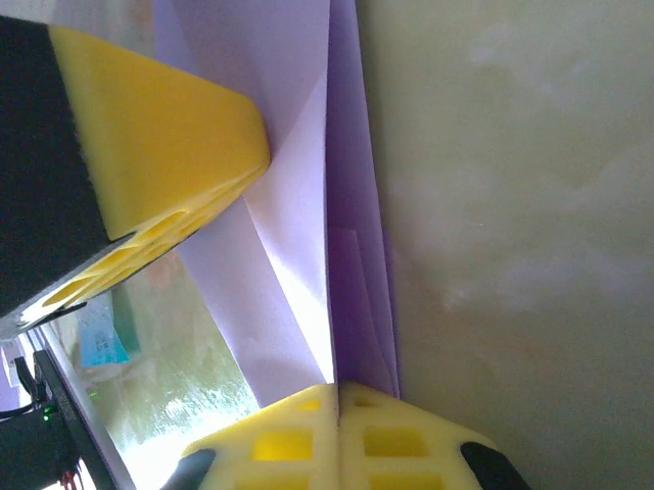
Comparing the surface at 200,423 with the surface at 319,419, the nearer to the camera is the surface at 319,419.
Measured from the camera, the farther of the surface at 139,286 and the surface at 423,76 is the surface at 139,286.
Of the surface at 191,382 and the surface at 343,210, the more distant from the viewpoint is the surface at 191,382.
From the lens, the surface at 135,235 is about 7.0 centimetres away.
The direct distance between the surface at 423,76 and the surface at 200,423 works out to 14.8 centimetres.
